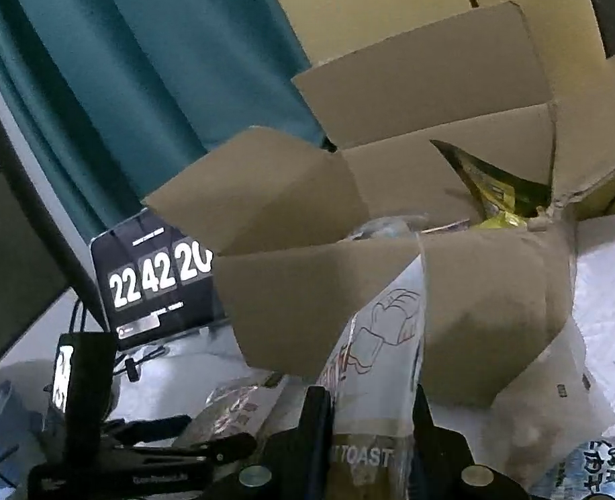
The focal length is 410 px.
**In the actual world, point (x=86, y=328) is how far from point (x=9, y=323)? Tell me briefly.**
Roughly 14.9 cm in a straight line.

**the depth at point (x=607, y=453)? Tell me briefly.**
Close to 14.8 cm.

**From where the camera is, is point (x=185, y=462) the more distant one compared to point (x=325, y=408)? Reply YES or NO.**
YES

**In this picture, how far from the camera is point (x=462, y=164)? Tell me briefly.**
Looks like 32.9 cm.

